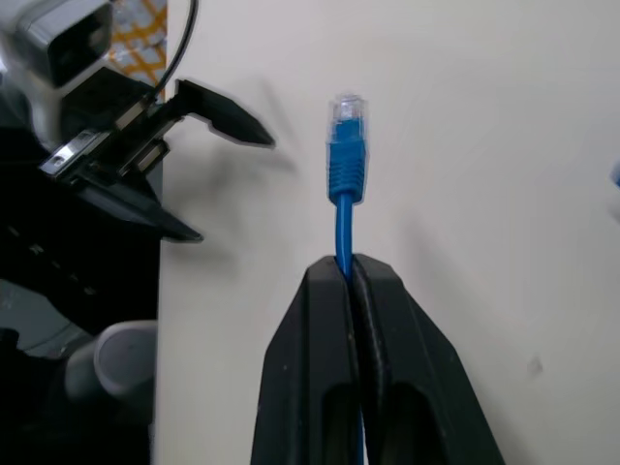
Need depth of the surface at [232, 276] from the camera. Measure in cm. 22.6 cm
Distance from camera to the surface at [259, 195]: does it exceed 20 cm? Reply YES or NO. YES
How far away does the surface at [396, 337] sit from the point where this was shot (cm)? 6.5 cm
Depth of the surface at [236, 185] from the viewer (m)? 0.263 m
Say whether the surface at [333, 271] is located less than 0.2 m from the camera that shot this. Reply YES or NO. YES
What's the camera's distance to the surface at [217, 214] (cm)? 25.6 cm
